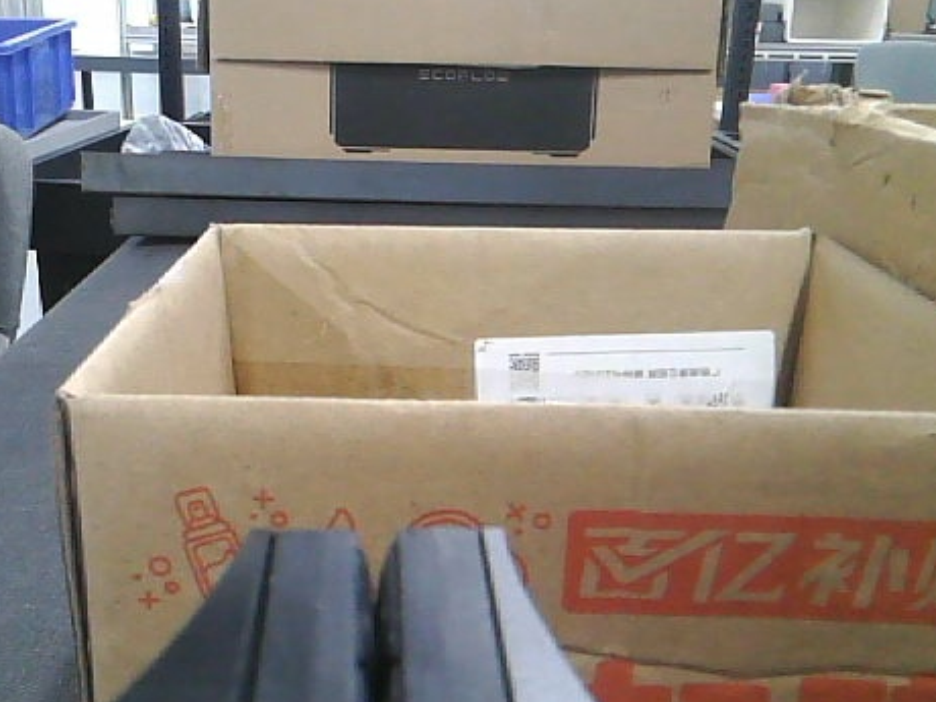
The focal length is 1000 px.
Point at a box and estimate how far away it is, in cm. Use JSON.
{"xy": [523, 39], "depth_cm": 93.4}
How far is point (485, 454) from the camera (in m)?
0.213
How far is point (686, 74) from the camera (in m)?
0.940
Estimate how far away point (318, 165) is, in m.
0.945
